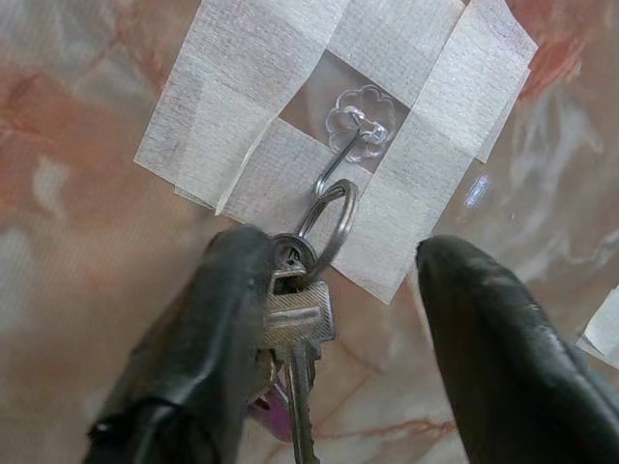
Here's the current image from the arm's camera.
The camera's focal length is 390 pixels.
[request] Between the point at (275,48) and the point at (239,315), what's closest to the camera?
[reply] point at (239,315)
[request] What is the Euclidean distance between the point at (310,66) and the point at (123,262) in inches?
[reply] 3.2
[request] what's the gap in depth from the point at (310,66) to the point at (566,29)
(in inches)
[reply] 0.9
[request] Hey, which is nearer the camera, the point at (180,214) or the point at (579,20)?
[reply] point at (180,214)
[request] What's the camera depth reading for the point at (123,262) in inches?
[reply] 4.6
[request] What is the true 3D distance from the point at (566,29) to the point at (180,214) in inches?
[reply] 5.7
